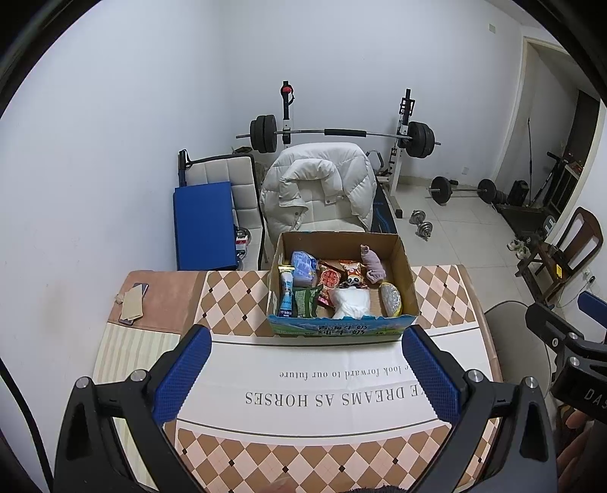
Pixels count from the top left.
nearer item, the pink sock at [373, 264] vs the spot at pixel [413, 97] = pink sock at [373, 264]
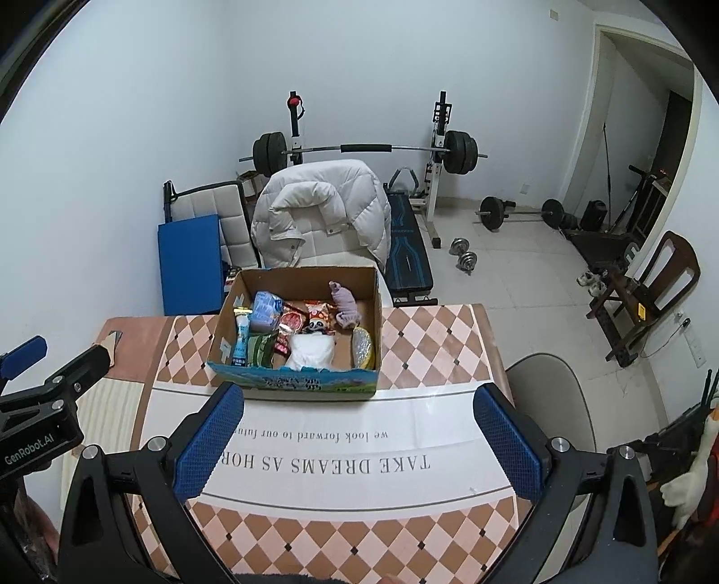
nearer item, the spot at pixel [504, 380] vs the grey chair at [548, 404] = grey chair at [548, 404]
